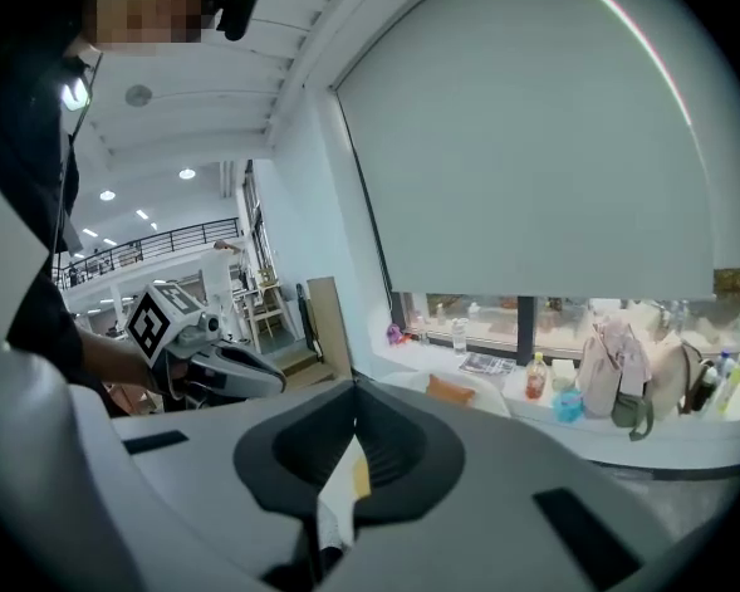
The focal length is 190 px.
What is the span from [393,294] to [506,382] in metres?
0.975

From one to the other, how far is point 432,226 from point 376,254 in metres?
0.512

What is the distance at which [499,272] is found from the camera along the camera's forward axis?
2.670 ft

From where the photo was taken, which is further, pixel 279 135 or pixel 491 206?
pixel 279 135

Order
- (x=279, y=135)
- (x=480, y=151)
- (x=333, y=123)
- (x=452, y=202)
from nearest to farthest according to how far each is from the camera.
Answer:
(x=480, y=151) → (x=452, y=202) → (x=333, y=123) → (x=279, y=135)

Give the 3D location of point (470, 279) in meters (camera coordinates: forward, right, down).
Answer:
(0.948, 0.535, -0.084)

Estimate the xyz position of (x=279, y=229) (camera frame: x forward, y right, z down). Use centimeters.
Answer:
(234.5, -123.4, -91.2)

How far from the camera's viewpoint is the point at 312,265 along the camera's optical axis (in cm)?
184.3

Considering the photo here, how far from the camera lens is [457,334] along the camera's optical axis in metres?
1.082

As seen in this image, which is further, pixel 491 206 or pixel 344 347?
pixel 344 347

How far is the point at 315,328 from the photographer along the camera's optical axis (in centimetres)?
217.2

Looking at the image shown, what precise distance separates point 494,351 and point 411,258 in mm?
766

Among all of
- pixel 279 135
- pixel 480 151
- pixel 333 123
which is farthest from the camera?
pixel 279 135

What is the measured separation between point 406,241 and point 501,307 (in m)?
0.750

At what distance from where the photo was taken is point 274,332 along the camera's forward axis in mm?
2775

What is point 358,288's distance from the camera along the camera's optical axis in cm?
135.1

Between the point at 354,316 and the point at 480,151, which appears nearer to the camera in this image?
the point at 480,151

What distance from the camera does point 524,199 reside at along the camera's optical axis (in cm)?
62.2

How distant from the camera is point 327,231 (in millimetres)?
1450

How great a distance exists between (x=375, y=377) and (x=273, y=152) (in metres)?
2.840

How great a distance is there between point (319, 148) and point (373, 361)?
68.27 inches

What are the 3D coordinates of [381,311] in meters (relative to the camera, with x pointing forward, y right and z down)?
(1.470, 0.088, 0.117)

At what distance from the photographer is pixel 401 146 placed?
0.986m
